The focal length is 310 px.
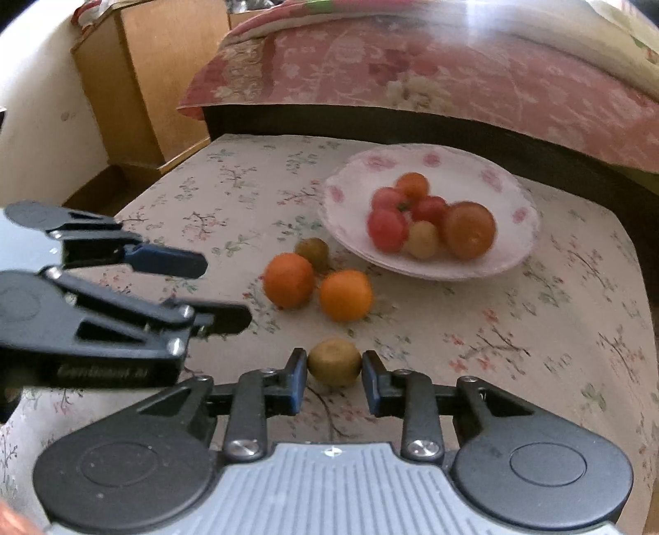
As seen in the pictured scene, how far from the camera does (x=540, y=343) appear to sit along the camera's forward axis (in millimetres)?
168

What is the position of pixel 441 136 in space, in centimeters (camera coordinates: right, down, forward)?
(12.5, -17.1, 30.7)

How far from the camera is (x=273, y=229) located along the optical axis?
270 mm

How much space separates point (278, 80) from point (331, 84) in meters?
0.086

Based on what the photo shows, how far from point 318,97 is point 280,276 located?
0.911ft

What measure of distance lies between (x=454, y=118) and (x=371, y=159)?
0.114m

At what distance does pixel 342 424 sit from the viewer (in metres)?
0.157

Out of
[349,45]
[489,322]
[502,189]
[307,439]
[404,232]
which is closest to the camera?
[307,439]

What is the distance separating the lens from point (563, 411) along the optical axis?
0.136m

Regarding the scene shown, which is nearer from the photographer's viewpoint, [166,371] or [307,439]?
[166,371]

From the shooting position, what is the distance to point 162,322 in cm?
11.1

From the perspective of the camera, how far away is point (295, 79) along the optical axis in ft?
1.124

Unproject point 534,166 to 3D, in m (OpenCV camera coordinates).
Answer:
(0.226, -0.133, 0.269)

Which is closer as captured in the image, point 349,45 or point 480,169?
point 480,169

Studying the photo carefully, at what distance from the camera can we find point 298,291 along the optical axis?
19.6cm

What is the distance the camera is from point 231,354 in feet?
0.631

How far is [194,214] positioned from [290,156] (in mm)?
142

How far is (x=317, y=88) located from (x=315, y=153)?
91 mm

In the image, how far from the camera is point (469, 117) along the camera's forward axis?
27.1 cm

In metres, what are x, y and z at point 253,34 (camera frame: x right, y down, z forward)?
(-0.115, -0.370, 0.327)

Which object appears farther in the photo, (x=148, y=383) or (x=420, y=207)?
(x=420, y=207)

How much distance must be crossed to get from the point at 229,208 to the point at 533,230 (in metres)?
0.281

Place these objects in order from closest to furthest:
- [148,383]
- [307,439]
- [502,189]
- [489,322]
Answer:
[148,383] < [307,439] < [489,322] < [502,189]
